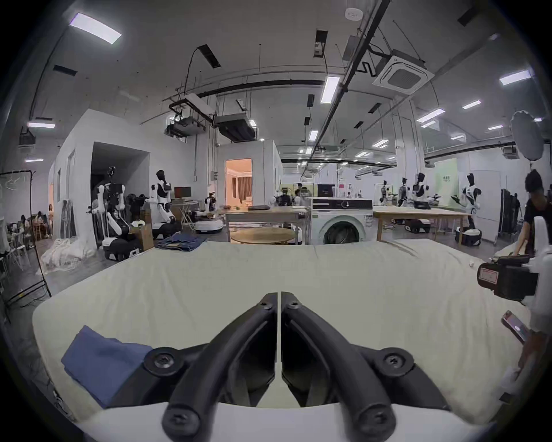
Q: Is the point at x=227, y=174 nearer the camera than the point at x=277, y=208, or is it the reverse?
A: The point at x=277, y=208.
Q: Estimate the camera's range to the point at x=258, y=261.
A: 0.74m.
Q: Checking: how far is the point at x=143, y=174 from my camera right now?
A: 3.63m.
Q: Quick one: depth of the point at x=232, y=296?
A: 0.45m.
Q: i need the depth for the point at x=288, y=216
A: 1.57m.
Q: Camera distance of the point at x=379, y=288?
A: 0.45m.
